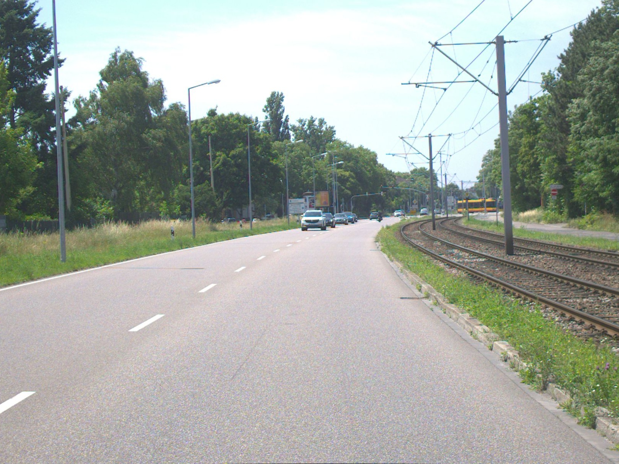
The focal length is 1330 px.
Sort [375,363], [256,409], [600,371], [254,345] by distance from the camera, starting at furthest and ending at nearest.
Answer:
[254,345]
[375,363]
[600,371]
[256,409]

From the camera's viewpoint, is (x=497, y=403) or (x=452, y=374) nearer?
(x=497, y=403)

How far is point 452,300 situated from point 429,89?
22.3 meters

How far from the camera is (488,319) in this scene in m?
18.2

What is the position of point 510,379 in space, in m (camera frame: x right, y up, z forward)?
(1.95, -1.42, 12.84)

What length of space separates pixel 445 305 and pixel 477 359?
8.50 metres

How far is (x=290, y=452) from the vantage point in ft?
28.8

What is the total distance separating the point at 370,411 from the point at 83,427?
2286 millimetres

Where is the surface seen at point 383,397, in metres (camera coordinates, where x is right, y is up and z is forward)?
(0.64, -1.42, 11.41)

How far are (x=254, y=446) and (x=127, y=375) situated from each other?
4.24 metres

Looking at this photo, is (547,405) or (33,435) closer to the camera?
(33,435)

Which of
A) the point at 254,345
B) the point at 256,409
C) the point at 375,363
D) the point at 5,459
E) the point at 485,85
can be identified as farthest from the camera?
the point at 485,85

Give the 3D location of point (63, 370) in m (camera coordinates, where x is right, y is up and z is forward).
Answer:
(-2.47, -1.38, 13.31)

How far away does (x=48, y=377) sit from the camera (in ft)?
41.7

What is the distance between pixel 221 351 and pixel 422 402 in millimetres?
4505

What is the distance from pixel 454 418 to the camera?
33.5ft

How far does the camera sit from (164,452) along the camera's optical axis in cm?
864

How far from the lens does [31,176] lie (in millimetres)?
72460

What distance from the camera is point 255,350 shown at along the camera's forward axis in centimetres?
1541

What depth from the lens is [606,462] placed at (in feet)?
27.2

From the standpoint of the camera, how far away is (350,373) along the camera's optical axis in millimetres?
13158

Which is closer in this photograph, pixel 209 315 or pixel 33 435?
pixel 33 435

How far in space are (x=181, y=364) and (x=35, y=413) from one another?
3.55 metres
